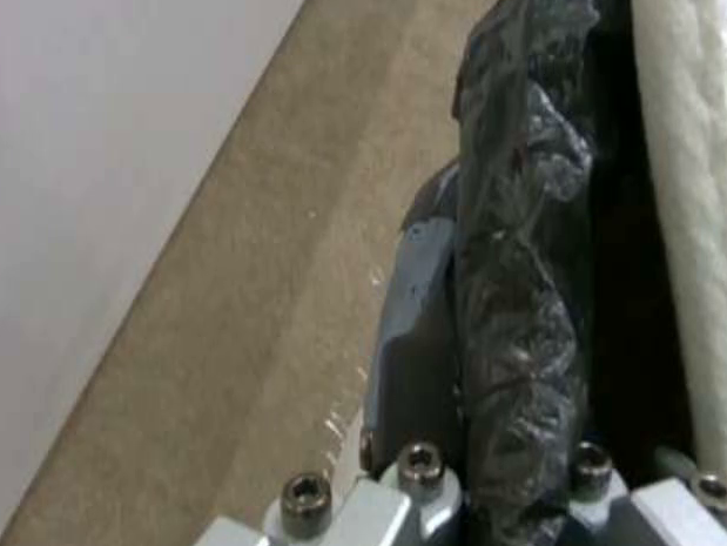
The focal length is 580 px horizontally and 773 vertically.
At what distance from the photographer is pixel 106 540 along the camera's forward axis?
1.609 feet

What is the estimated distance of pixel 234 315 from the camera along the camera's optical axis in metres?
0.599

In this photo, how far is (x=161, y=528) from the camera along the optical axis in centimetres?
49.9

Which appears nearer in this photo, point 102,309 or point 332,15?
point 102,309

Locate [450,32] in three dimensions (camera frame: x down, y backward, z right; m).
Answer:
(-0.263, -0.855, 0.129)

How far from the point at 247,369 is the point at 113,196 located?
16.6 centimetres

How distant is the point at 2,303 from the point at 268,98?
38.9cm

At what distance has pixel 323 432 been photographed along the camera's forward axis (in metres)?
0.551

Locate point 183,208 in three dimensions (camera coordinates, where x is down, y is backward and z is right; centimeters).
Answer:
(-5.1, -64.5, -19.1)

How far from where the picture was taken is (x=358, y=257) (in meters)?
0.647

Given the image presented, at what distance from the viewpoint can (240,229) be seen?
649mm

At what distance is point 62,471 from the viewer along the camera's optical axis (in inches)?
20.26

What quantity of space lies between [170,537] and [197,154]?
304 mm

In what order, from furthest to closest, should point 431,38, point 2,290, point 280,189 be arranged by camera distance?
1. point 431,38
2. point 280,189
3. point 2,290

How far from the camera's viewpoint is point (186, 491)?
1.690 feet

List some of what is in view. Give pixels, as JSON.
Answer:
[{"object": "black bag", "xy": [520, 317]}]

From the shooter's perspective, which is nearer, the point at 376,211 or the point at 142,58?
the point at 142,58

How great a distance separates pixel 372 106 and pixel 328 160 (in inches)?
3.81
